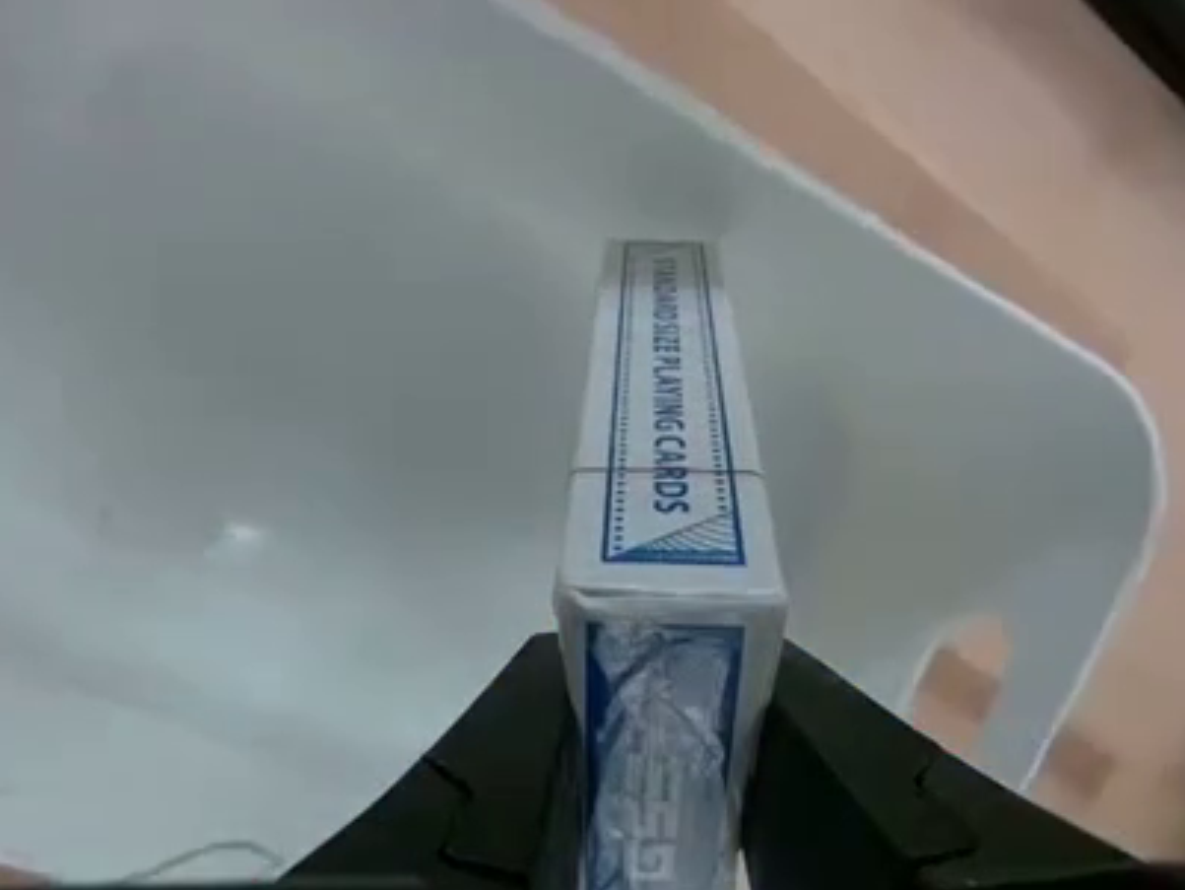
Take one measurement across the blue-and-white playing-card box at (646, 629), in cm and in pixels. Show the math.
Real size ≈ 1.8 cm
Edge pixels: (559, 629), (781, 629)
Size in pixels = 781 - 559 = 222 px
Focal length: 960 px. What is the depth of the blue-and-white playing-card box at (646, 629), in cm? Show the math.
Distance = focal length · real size / size in pixels = 960 · 1.8 / 222 = 7.8 cm
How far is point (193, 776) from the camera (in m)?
0.200
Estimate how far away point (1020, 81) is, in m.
0.220
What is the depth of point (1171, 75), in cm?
22.3
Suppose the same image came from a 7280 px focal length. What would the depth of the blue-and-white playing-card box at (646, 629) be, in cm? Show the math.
Distance = focal length · real size / size in pixels = 7280 · 1.8 / 222 = 59.0 cm
